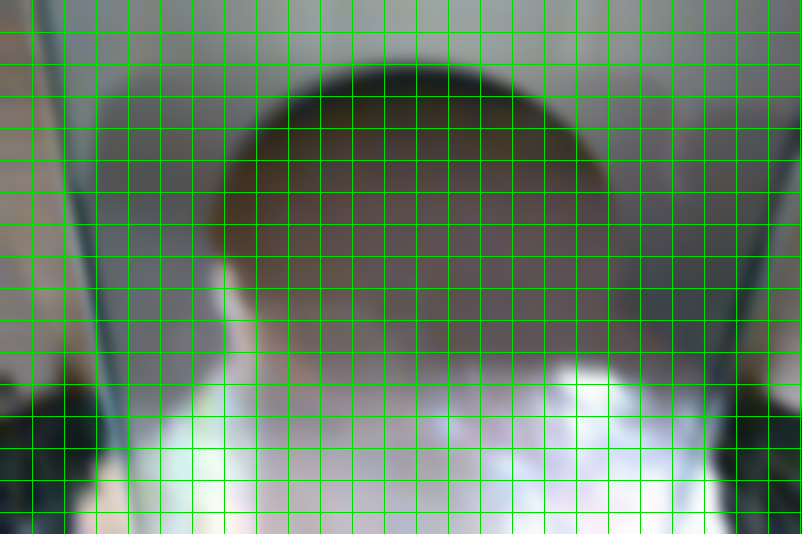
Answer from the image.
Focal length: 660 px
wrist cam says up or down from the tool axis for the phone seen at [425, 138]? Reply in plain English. In the camera picture, the jaws need to travel toward the phone seen at [425, 138] by going up.
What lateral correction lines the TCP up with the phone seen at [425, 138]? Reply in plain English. The lateral offset of the phone seen at [425, 138] from the gripper fingertips is 0.003 meters right.
